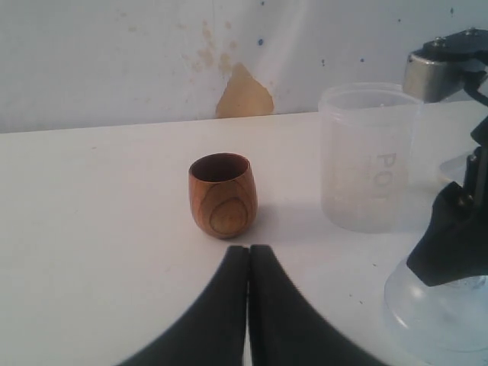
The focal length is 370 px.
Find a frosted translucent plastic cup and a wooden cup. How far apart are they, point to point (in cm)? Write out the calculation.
Frosted translucent plastic cup: pixel (370, 156), depth ≈ 35.9 cm
Wooden cup: pixel (222, 194), depth ≈ 37.3 cm
Gap in the image plane ≈ 14.7 cm
Depth gap = 37.3 - 35.9 = 1.4 cm
Total distance = sqrt(gap in the image plane^2 + depth gap^2) = sqrt(14.7^2 + 1.4^2) = 14.8 cm
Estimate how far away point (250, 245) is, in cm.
39.7
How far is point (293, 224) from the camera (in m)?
0.424
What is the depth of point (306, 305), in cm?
8.2
